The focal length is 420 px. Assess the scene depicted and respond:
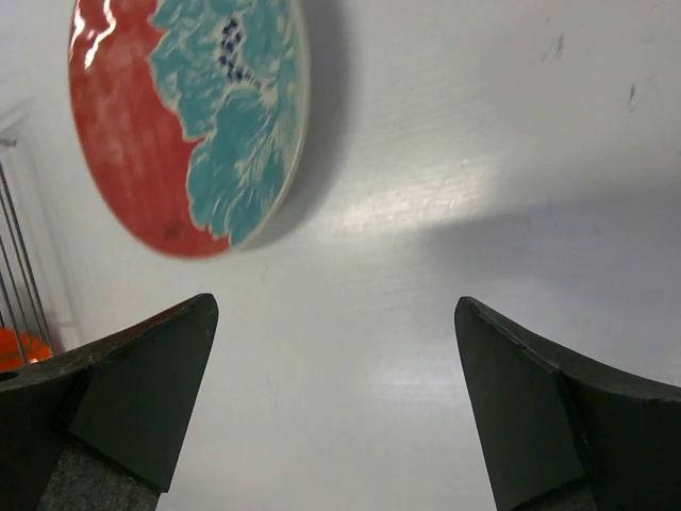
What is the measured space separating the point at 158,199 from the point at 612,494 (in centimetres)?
30.3

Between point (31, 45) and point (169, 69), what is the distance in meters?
0.203

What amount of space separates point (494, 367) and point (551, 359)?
23mm

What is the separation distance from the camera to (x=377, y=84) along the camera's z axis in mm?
220

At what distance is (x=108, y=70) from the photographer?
0.300 meters

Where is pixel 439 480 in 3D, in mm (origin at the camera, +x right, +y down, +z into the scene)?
(53, 134, 244)

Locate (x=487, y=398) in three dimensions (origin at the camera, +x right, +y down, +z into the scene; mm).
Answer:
(38, 40, 114)

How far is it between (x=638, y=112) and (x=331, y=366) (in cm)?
20.9

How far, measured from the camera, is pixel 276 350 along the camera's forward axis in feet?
0.951

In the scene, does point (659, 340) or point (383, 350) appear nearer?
point (659, 340)

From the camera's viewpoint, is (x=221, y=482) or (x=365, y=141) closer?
(x=365, y=141)

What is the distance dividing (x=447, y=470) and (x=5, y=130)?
514 millimetres

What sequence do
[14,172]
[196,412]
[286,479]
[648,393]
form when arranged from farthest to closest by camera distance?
[14,172] > [196,412] > [286,479] > [648,393]

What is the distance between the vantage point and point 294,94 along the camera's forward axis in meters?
0.219

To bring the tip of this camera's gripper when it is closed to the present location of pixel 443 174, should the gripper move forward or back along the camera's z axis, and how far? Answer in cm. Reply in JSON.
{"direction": "forward", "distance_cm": 6.2}

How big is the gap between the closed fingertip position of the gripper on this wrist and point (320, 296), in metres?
0.114

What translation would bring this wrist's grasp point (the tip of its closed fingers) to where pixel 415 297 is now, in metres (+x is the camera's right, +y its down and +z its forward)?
(0.042, 0.006, 0.081)

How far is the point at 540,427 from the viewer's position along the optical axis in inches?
3.25

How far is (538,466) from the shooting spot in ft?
0.272

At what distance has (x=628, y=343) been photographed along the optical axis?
183 mm

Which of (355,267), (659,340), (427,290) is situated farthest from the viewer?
(355,267)

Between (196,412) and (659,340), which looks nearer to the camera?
(659,340)

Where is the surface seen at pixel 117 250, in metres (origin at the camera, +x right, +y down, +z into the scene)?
(-0.204, -0.002, 0.363)

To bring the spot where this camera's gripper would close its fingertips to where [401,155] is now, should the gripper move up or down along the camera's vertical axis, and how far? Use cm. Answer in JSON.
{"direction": "up", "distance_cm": 7.0}

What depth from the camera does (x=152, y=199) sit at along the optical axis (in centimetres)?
29.9

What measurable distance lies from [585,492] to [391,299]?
16.9 cm

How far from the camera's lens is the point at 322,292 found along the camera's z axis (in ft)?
0.856
